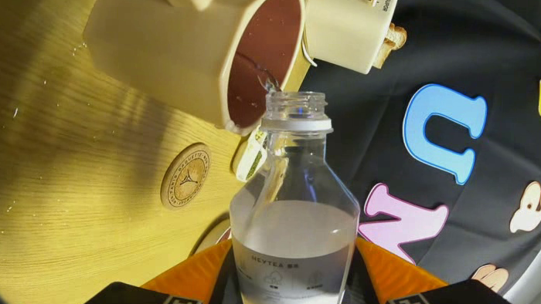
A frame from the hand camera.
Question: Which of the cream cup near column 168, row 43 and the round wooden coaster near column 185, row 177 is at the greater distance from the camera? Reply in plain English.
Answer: Between the cream cup near column 168, row 43 and the round wooden coaster near column 185, row 177, the one lying at greater depth is the round wooden coaster.

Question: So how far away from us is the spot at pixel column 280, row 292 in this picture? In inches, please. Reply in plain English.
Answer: The depth of the spot at pixel column 280, row 292 is 3.9 in.

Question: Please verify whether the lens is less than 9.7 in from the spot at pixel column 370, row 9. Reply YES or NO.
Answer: NO

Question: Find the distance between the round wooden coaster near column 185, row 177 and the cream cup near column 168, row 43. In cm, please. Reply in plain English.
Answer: The straight-line distance between the round wooden coaster near column 185, row 177 and the cream cup near column 168, row 43 is 20.2 cm.

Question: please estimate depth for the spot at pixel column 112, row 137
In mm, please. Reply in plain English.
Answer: The spot at pixel column 112, row 137 has a depth from the camera of 165 mm.

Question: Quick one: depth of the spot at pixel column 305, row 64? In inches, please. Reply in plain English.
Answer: The estimated depth of the spot at pixel column 305, row 64 from the camera is 24.5 in.

